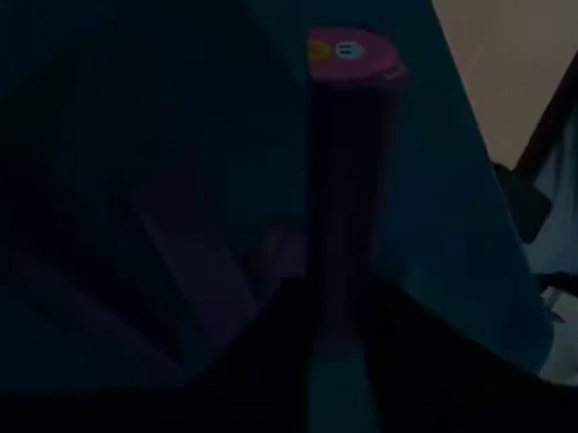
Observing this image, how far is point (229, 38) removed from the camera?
0.453 ft

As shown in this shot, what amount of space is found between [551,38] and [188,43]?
0.174 metres

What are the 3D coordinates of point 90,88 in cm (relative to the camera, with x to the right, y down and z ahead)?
(-5.7, -3.6, 12.6)

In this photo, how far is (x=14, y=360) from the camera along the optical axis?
141mm

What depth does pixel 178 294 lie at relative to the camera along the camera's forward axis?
157mm

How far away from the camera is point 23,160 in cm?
12.4

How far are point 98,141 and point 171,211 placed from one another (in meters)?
0.032

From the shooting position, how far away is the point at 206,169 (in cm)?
14.8

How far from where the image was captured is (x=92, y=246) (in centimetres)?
14.0

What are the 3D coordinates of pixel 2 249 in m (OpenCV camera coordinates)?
(-0.085, 0.010, 0.129)

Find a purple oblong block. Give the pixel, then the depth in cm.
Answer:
[341, 177], 7.5 cm

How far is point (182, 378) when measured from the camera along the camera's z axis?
16.6 centimetres

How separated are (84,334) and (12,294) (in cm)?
2.6

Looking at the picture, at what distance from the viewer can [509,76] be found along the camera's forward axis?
0.201m

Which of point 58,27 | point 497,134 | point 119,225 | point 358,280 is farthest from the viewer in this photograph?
point 497,134

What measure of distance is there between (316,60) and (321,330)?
0.057 meters

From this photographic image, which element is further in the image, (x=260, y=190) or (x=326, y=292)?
(x=260, y=190)

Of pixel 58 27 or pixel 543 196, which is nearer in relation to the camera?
pixel 58 27
